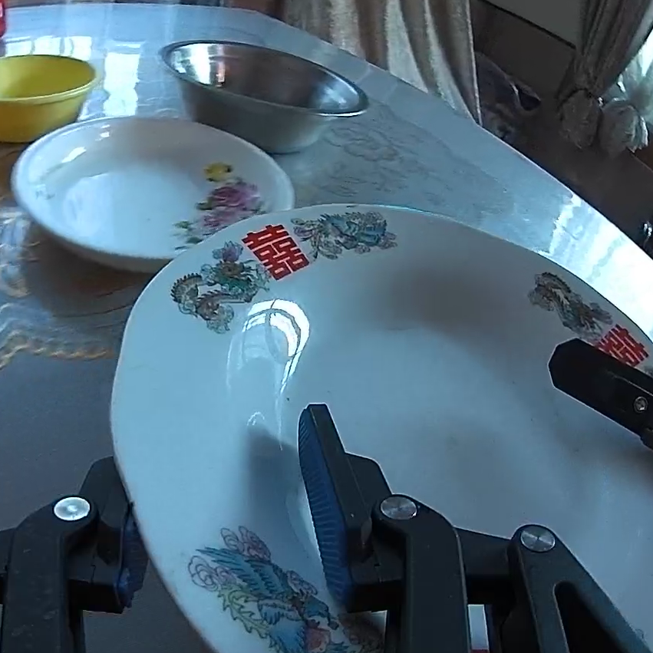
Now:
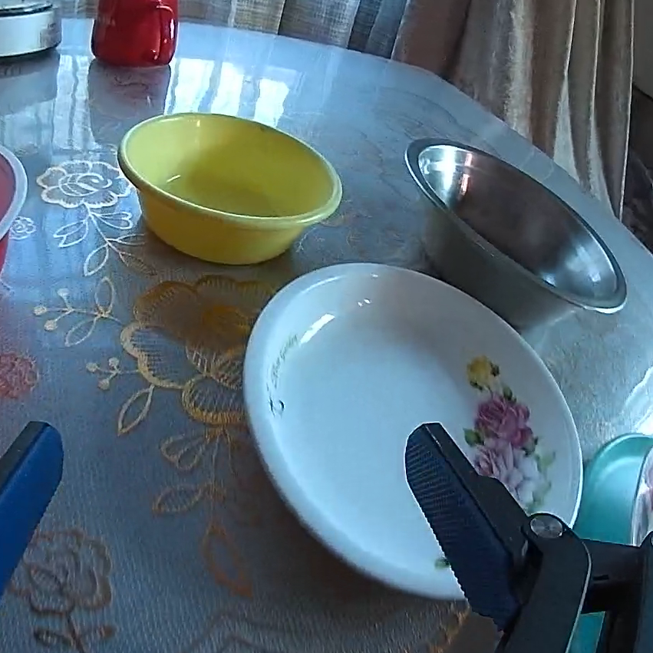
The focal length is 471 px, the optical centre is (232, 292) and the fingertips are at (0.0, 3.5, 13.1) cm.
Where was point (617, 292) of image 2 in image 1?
[360, 107]
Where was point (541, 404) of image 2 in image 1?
[263, 179]
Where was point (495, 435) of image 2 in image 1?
[226, 205]
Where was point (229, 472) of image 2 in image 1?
[20, 238]
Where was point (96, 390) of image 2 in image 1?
out of view
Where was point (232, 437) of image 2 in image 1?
[23, 221]
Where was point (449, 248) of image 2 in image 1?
[200, 105]
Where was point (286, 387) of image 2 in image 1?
[54, 187]
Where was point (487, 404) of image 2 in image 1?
[221, 189]
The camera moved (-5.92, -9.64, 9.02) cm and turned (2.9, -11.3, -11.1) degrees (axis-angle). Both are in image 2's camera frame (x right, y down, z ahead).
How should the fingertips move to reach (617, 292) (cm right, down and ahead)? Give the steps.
In image 1: (360, 107)
Lens distortion: too large to triangulate
Estimated depth: about 21.6 cm
Right of the camera: about 23.5 cm
Down from the camera: about 0.0 cm
From the fingertips = (right, down, depth) - fingertips = (23.5, 0.0, 21.6) - (0.0, 3.5, 13.1) = (23.5, -3.5, 8.5) cm
Would closing now pinch that exact spot? no
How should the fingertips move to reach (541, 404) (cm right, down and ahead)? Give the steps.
In image 1: (263, 179)
Lens distortion: too large to triangulate
Estimated depth: about 18.0 cm
Right of the camera: about 14.4 cm
Down from the camera: about 5.2 cm
From the fingertips = (right, down, depth) - fingertips = (14.4, 5.2, 18.0) - (0.0, 3.5, 13.1) = (14.4, 1.7, 4.9) cm
Would closing now pinch that exact spot? no
